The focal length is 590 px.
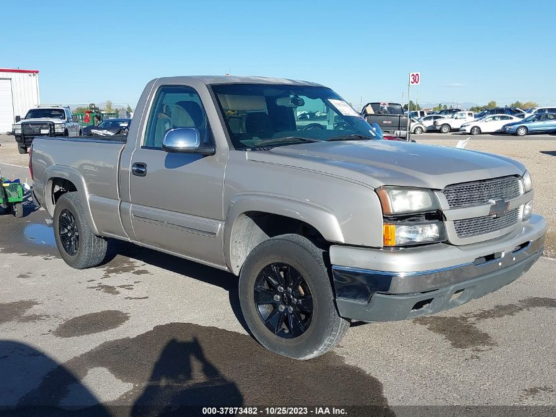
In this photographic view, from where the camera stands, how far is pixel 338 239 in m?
3.69

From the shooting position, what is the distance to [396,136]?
788 centimetres

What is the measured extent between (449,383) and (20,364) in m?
2.95

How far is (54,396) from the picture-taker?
3.66 metres

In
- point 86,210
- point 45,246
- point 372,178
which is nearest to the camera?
point 372,178

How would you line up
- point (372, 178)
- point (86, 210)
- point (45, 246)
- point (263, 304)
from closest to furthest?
point (372, 178) → point (263, 304) → point (86, 210) → point (45, 246)

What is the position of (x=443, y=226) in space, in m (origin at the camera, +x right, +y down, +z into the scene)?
(1.04, 0.12, 3.69)

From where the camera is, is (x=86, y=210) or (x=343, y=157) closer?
(x=343, y=157)

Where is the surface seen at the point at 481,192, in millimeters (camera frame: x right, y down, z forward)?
(1370, -107, 3958)

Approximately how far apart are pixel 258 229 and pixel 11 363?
202cm

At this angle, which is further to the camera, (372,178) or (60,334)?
(60,334)

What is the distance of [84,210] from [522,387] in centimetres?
443

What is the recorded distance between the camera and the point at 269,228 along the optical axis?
462 cm

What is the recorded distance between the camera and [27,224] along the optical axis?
9.49m

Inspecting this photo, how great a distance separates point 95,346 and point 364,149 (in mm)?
2527

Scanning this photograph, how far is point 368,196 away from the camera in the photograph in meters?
3.60

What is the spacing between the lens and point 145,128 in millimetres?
5421

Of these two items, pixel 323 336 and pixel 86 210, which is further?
pixel 86 210

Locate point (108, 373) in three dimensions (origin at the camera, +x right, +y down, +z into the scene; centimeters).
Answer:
(-115, 112, 398)

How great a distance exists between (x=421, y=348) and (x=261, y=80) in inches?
107

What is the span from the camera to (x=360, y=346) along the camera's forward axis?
4.41 meters

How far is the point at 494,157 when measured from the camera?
4.52m

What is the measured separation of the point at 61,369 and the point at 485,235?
3034 mm
